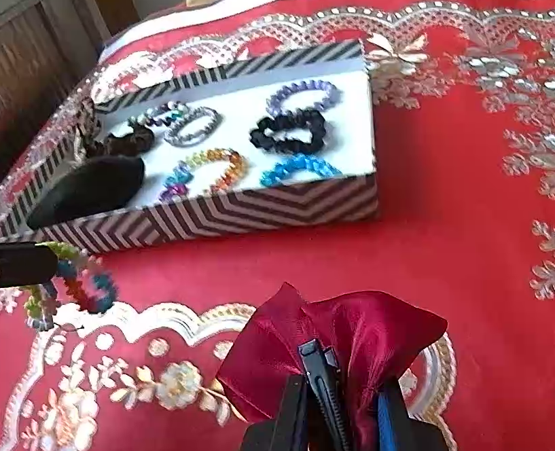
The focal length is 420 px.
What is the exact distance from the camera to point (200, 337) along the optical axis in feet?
0.750

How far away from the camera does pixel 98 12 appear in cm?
82.1

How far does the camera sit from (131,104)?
46.6cm

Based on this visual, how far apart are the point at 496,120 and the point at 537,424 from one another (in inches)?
9.61

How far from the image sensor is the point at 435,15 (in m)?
0.437

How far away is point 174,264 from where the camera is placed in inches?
10.88

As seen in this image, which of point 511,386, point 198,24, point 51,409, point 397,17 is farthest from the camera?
point 198,24

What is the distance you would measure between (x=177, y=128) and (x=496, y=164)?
30.2 cm

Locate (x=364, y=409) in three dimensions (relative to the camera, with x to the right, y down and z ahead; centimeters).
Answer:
(2.1, 4.7, 9.7)

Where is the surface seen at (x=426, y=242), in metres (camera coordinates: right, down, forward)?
(0.086, 0.009, 0.232)

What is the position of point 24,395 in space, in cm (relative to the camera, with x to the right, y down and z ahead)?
(-18.1, 10.9, 23.6)

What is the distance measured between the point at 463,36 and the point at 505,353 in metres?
0.387

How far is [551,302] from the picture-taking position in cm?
18.0

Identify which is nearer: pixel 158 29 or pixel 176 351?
pixel 176 351

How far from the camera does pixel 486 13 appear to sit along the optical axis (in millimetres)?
419

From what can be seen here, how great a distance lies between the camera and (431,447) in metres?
0.074

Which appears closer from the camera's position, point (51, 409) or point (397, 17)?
point (51, 409)

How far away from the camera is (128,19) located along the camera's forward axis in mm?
901

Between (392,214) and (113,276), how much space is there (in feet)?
0.649

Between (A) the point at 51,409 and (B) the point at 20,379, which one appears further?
(B) the point at 20,379

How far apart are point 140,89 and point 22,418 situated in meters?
0.364

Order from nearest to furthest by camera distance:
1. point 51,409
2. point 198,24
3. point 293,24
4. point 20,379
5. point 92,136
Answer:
point 51,409 → point 20,379 → point 92,136 → point 293,24 → point 198,24

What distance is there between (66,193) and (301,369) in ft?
0.829
